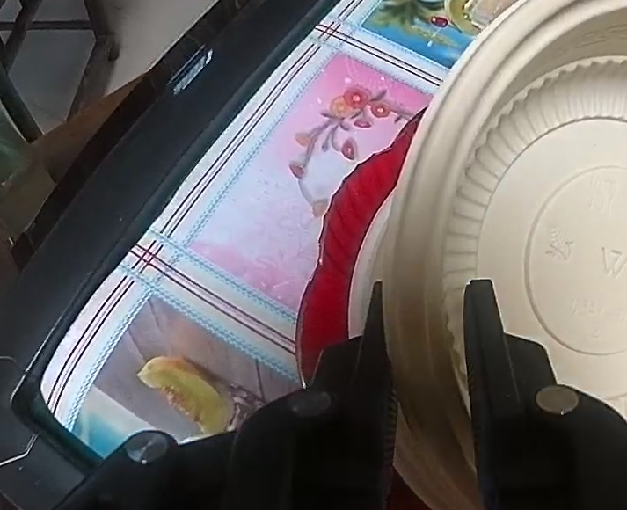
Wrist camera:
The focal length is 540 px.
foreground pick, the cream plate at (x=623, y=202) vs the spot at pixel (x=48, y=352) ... the cream plate at (x=623, y=202)
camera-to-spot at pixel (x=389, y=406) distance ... 85 mm
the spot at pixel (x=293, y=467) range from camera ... 72 mm
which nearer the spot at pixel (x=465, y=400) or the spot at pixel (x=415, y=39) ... the spot at pixel (x=465, y=400)
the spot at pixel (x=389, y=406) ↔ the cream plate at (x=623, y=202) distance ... 95 mm
